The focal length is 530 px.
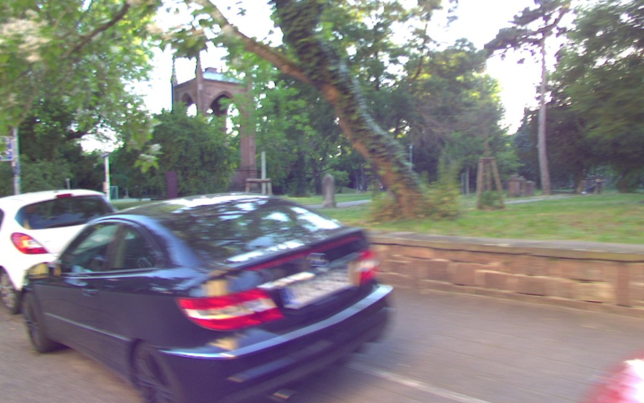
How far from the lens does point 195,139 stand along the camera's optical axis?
33.3 meters

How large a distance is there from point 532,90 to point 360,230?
46241mm

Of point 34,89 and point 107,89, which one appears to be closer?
point 34,89

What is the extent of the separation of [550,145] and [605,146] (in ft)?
17.6

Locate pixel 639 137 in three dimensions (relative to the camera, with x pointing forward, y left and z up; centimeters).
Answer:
(3767, -2296, 451)

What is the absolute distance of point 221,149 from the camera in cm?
3381

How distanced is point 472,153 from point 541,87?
836 centimetres

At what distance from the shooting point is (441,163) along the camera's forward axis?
35.8 ft

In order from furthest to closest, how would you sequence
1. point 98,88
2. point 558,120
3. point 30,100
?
point 558,120 → point 98,88 → point 30,100

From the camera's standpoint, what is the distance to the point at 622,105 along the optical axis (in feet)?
44.0

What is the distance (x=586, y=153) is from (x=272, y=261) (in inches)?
1707

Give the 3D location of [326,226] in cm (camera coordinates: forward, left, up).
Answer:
(380, -3, -17)

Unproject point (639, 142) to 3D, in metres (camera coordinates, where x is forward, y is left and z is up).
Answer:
(38.31, -23.35, 4.17)

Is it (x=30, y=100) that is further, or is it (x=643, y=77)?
(x=643, y=77)

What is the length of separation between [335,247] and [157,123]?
9741mm

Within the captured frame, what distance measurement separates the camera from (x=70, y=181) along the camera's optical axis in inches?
1084

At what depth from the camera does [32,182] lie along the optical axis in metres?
24.2

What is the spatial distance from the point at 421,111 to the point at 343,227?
30136 millimetres

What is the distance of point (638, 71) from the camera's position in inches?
512

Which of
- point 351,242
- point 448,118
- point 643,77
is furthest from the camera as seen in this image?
point 448,118

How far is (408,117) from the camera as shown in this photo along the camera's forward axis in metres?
28.0

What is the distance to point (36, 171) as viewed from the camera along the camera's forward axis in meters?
24.6
